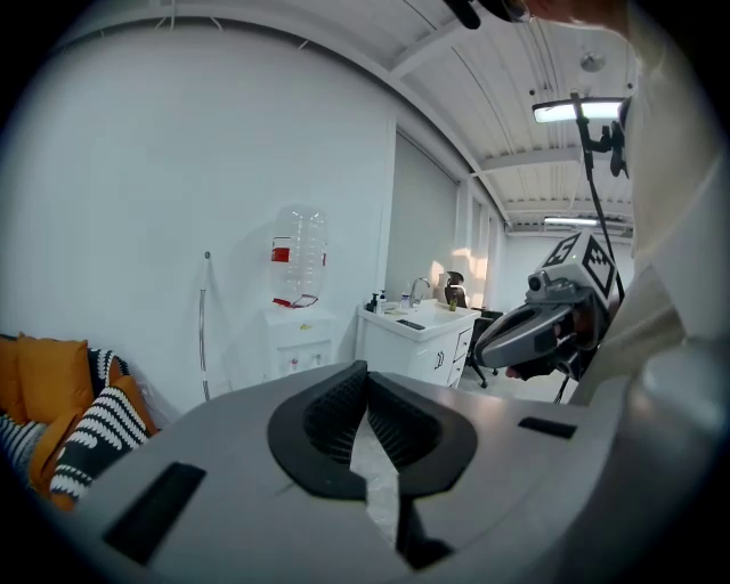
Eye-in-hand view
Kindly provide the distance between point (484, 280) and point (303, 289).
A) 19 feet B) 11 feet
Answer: B)
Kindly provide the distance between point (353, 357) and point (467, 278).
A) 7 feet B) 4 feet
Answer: A)
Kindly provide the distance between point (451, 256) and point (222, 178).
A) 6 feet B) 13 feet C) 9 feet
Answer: C)
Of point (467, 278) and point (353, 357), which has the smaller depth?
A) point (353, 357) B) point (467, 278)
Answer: A)
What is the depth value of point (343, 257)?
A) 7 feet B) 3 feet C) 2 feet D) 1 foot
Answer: B)
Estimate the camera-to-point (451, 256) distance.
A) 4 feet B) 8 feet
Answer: B)
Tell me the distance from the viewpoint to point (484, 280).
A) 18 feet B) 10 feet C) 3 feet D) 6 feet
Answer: B)
